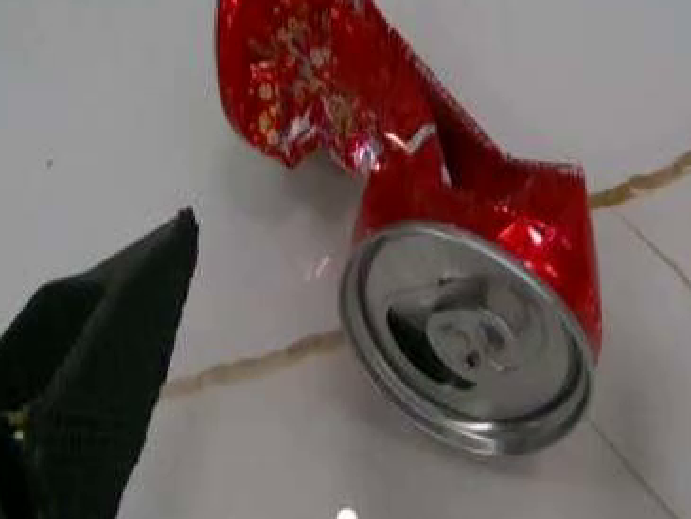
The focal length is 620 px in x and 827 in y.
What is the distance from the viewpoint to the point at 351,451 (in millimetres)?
155

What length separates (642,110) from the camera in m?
0.184

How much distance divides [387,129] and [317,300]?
52mm

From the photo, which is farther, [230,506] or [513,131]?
[513,131]

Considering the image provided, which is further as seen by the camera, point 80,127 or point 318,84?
point 80,127

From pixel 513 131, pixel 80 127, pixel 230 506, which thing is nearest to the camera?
pixel 230 506

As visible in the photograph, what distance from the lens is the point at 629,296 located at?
0.158m

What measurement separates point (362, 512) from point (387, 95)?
0.244 feet

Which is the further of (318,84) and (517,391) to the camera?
(318,84)

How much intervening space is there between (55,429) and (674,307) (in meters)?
0.144

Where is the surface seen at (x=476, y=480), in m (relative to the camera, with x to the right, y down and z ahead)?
(0.031, 0.039, 0.145)

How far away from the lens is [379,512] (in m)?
0.147

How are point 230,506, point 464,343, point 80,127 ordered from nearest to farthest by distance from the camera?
point 464,343 < point 230,506 < point 80,127

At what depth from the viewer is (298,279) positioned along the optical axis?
0.180 meters

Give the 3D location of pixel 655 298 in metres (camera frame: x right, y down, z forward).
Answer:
(0.083, 0.008, 0.156)

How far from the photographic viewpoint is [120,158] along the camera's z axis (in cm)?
21.5

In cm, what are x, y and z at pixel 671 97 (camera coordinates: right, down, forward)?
(10.4, -3.9, 18.4)

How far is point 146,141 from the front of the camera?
217 mm

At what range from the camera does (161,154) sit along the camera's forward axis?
0.698 feet

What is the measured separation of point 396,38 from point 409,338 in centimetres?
5.7

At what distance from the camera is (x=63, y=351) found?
3.30 inches

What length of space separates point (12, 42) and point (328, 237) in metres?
0.162

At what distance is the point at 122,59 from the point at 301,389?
0.135 metres
